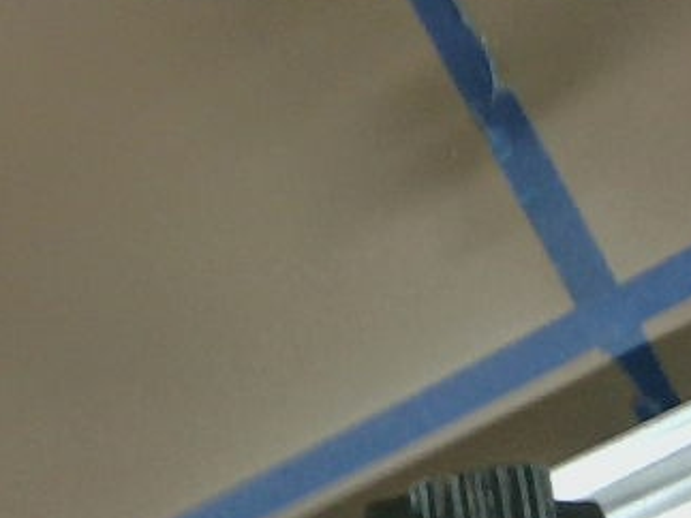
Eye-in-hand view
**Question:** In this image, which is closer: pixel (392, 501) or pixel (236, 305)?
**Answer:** Pixel (392, 501).

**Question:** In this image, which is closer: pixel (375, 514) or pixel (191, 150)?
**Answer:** Pixel (375, 514).

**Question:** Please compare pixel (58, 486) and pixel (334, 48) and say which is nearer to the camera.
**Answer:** Pixel (334, 48).

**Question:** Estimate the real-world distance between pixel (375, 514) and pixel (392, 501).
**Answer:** 4 millimeters.

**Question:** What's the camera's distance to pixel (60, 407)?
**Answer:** 231 millimeters.

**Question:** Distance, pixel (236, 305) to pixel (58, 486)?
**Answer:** 62 millimeters.

